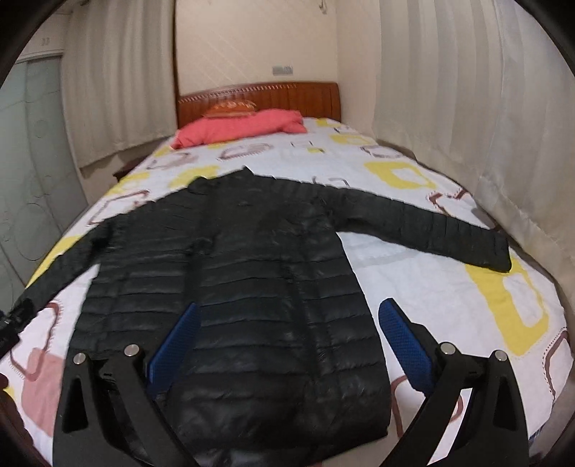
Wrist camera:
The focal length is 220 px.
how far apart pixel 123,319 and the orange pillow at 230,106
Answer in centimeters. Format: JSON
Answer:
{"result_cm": 152.8}
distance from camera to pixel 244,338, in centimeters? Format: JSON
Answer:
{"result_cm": 25.7}
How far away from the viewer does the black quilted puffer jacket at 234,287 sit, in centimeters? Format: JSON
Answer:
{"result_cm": 32.9}
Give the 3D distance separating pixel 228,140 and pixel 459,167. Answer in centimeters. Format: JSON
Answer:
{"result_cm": 128.2}
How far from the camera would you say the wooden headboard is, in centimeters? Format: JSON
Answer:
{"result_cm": 156.9}
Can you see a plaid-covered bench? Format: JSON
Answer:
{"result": false}
